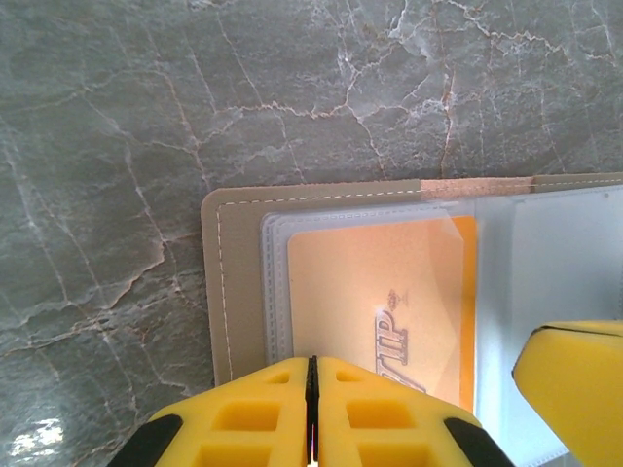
<question>Does the orange card @ (380,292) lie on the left-hand or right-hand side of the gripper?</question>
<answer>Right.</answer>
